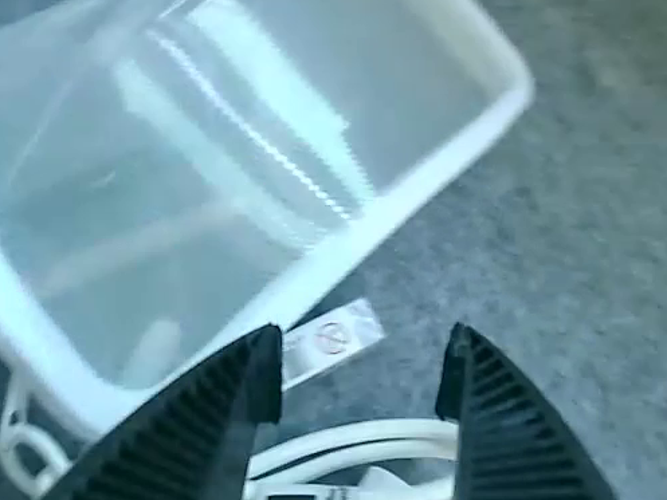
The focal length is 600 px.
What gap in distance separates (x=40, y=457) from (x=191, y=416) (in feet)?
0.334

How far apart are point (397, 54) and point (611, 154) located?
10.3cm

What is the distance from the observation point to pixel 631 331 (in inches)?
9.22

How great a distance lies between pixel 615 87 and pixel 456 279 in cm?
13.4

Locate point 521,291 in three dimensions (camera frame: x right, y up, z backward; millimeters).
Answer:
(71, -16, -229)

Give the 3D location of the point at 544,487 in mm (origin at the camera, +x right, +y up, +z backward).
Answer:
(28, -32, -83)

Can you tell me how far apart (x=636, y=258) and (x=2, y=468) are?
0.236 metres

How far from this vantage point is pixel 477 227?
9.25 inches

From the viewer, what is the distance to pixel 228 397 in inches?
4.10

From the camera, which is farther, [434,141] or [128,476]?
[434,141]

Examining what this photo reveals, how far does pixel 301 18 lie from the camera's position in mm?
251

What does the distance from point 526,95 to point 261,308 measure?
0.506ft

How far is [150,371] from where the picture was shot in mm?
187

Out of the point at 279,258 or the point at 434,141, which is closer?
the point at 279,258

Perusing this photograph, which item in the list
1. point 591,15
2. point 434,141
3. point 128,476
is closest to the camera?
point 128,476

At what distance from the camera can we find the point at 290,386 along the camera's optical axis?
19.6 cm

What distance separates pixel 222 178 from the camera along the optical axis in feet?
0.710

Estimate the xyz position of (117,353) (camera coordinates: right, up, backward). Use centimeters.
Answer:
(-6.7, -3.2, -18.7)

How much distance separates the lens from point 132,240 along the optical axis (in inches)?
7.89

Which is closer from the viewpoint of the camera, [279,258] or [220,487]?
[220,487]

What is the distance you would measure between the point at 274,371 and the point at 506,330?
0.126 meters

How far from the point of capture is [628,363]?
229mm

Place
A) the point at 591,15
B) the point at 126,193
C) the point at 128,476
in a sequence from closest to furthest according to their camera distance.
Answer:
the point at 128,476
the point at 126,193
the point at 591,15
